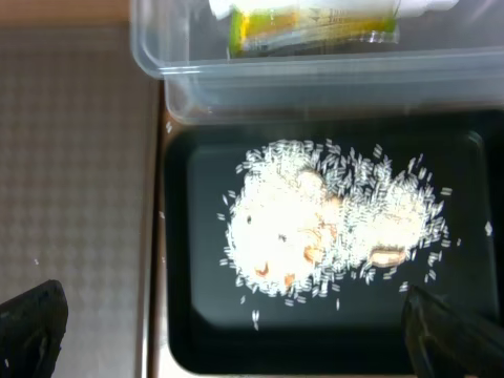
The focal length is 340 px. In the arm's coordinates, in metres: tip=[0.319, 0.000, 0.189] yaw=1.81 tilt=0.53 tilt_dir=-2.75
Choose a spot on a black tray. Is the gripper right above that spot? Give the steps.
Black tray: pixel (313, 339)
Where the gripper would land: (251, 251)
Gap right in the picture ≈ 0.051 m
Gap up in the picture ≈ -0.072 m
Picture right, in the arm's axes = (cos(yaw), sin(yaw)) = (cos(1.81), sin(1.81)) = (-0.237, 0.972)
Picture up, in the arm's axes = (-sin(yaw), cos(yaw)) = (-0.972, -0.237)
Move = gap right × picture right + gap up × picture up = 0.051 × (-0.237, 0.972) + (-0.072) × (-0.972, -0.237) = (0.058, 0.067) m
Goal = tip + move = (0.319, 0.000) + (0.058, 0.067) = (0.377, 0.067) m
Length of the move = √(0.058² + 0.067²) = 0.089 m
Lined up (within 0.02 m)? 0.089 ≥ 0.02, so no
